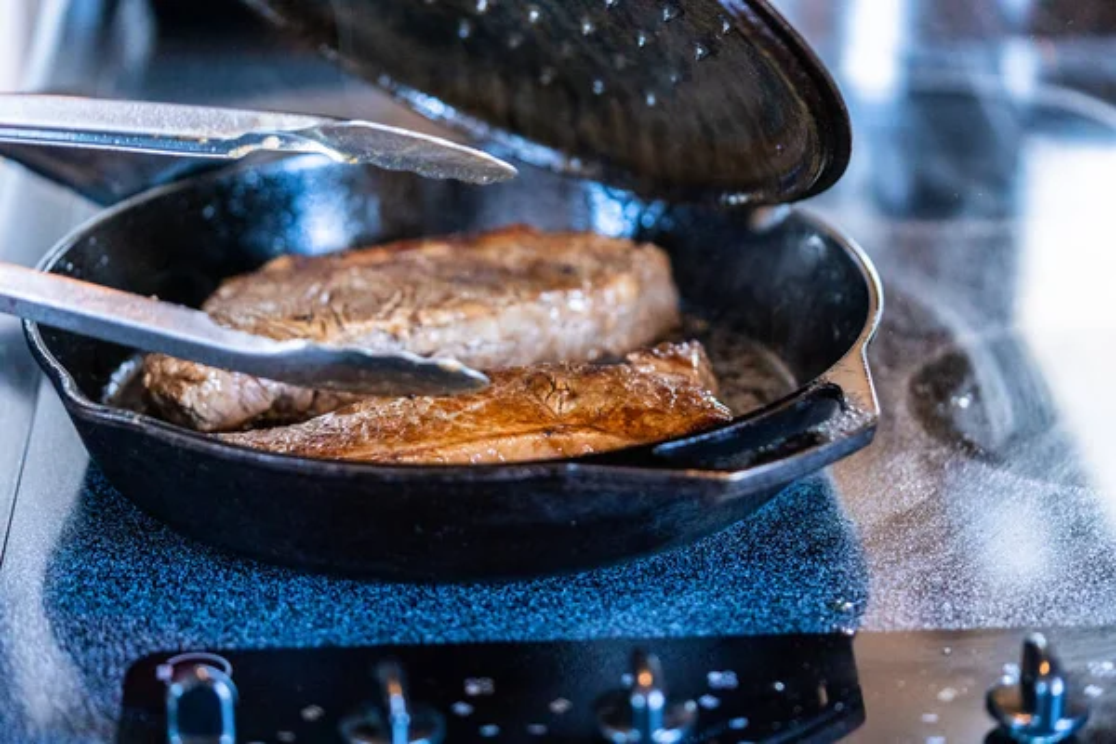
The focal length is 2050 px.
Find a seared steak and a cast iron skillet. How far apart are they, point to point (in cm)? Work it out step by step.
Seared steak: pixel (426, 313), depth ≈ 83.4 cm
Cast iron skillet: pixel (488, 499), depth ≈ 63.9 cm
Gap in the image plane ≈ 7.1 cm
Depth gap = 83.4 − 63.9 = 19.5 cm
Total distance = √(gap in the image plane² + depth gap²) = √(7.1² + 19.5²) = 20.8 cm
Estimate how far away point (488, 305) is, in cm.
84.1
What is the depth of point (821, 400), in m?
0.664
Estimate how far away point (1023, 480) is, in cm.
77.1
